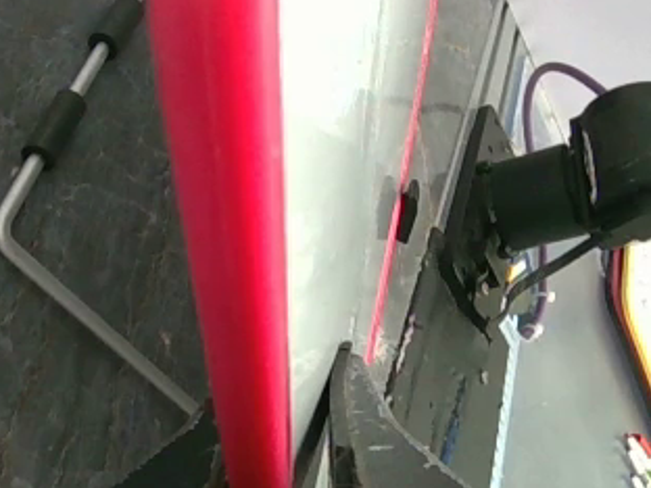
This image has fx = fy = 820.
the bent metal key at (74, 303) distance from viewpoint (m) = 0.239
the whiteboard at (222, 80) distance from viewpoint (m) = 0.054
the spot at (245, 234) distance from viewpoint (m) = 0.061
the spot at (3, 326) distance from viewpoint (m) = 0.216
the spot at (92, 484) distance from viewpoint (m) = 0.227
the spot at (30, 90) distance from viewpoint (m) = 0.245
